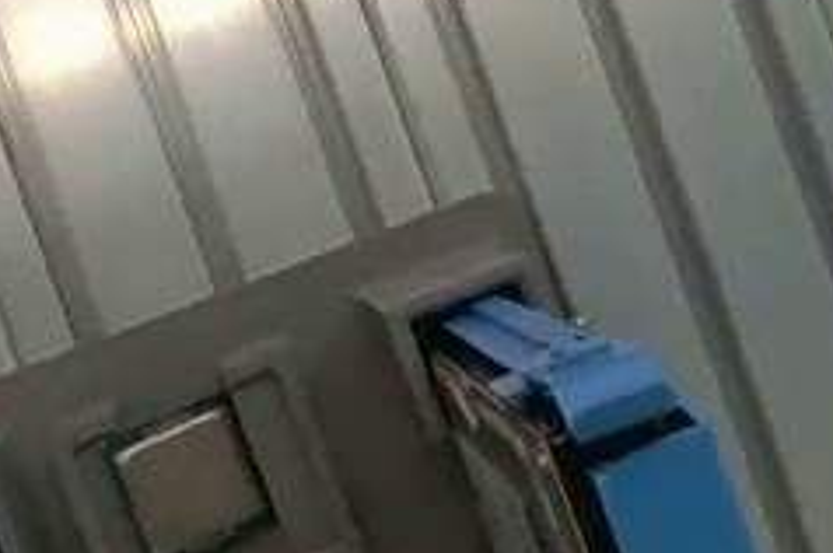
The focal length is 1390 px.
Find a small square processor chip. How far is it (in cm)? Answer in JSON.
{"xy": [194, 484], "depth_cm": 35.2}
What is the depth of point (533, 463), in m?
0.23
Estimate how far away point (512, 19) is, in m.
0.38
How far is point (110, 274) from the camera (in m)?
0.37
